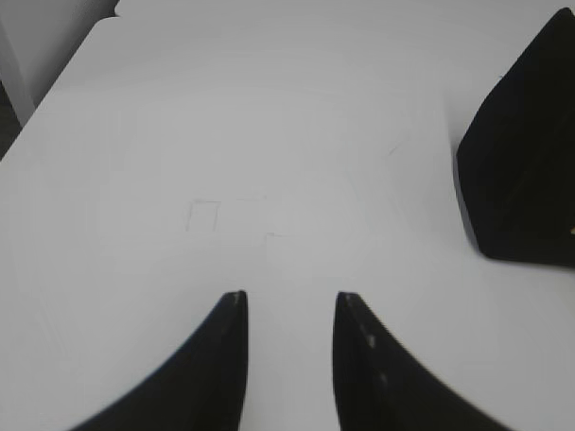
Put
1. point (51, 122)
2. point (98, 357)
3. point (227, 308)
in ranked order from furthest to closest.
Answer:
1. point (51, 122)
2. point (98, 357)
3. point (227, 308)

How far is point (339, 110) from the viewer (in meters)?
0.533

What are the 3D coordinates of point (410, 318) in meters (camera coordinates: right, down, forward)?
(0.095, 0.079, 0.361)

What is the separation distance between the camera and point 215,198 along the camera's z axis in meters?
0.434

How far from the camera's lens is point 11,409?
0.302 meters

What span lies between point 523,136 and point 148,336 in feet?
1.043

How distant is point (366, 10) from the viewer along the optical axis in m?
0.702

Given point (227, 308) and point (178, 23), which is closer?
point (227, 308)

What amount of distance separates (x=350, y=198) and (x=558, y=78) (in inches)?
7.53

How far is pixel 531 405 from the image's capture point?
321 millimetres

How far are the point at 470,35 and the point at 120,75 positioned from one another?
48.1cm

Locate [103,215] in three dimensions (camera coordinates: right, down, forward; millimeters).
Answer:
(-163, -1, 413)

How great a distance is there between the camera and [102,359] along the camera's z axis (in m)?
0.327

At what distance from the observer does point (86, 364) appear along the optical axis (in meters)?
0.325

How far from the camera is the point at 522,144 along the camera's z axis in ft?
1.174

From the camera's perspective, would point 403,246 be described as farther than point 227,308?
Yes

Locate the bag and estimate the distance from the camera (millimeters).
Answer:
[528,170], 351 millimeters

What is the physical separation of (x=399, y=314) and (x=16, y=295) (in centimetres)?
29.3
